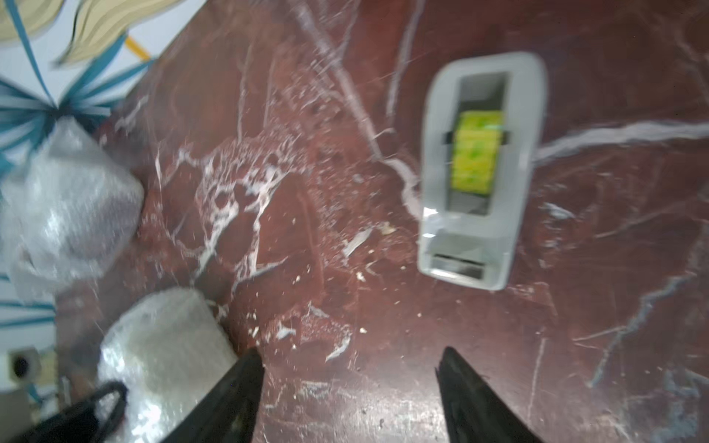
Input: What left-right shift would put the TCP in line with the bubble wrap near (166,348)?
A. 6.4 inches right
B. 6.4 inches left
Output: B
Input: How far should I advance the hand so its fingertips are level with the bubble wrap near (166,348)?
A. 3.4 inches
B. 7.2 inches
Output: A
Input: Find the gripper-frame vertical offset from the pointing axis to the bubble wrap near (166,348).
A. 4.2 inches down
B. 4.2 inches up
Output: A
